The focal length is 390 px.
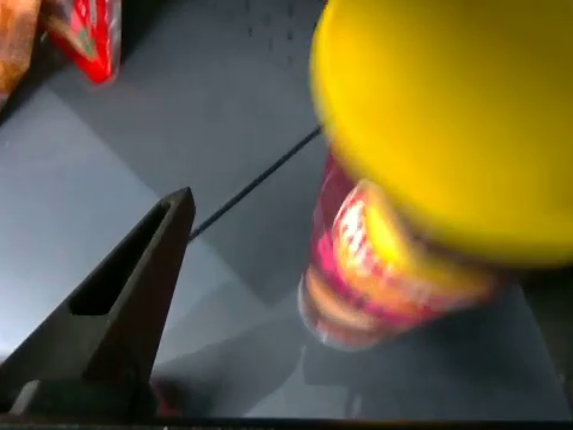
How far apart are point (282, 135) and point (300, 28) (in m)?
0.080

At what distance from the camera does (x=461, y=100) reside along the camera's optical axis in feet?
0.203

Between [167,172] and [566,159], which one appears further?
[167,172]

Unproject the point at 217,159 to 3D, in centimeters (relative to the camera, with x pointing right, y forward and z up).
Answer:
(-5.2, 30.3, 4.2)

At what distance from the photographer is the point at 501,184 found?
0.190 ft

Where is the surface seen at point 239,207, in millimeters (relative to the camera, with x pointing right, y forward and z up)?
(-33, 285, 6)

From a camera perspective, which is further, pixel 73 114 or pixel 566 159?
pixel 73 114

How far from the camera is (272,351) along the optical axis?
24.2cm

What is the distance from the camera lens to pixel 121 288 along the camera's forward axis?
0.091 meters

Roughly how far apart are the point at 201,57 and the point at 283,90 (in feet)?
0.268

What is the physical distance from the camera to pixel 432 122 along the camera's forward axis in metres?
0.061

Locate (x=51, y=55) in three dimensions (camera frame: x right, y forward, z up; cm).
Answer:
(-19.9, 34.4, 13.6)

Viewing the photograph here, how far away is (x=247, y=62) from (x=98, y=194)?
165mm

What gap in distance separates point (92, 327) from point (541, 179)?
84 mm

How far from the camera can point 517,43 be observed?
6.5 centimetres

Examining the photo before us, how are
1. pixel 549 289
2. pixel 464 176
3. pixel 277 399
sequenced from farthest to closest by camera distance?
pixel 277 399, pixel 549 289, pixel 464 176

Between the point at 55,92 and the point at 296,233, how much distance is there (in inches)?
9.19

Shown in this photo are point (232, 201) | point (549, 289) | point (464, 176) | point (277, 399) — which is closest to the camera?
point (464, 176)

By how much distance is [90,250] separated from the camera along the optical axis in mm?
273

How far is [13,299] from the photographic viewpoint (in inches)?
10.17

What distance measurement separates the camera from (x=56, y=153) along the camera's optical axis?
12.07 inches

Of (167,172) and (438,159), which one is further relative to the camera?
(167,172)

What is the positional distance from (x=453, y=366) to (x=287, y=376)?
0.334 feet
